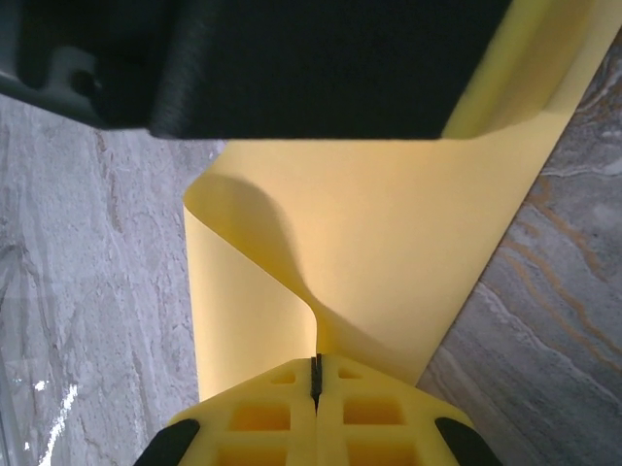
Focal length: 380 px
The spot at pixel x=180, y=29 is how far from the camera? It's 39 mm away.
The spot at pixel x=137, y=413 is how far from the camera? It's 157 mm away.
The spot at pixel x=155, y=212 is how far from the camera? It's 166 mm away.
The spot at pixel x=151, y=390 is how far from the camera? It's 153 mm away.
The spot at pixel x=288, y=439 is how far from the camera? It's 58 mm away.
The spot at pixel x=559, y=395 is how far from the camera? It's 69 mm away.
